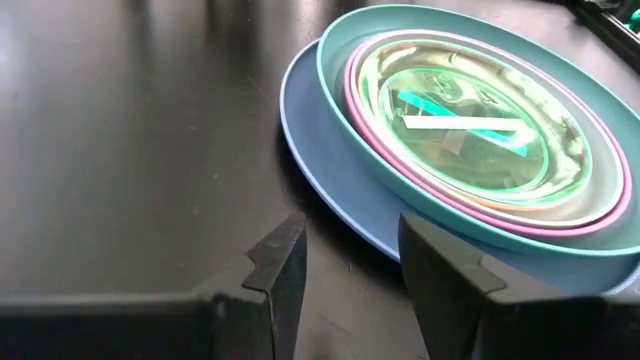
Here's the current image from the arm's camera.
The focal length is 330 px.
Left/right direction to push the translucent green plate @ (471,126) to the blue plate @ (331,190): left.
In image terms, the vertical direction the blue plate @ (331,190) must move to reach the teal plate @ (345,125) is up.
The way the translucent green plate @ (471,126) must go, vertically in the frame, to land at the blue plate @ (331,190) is down.
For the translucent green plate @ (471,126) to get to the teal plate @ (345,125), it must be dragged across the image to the left.
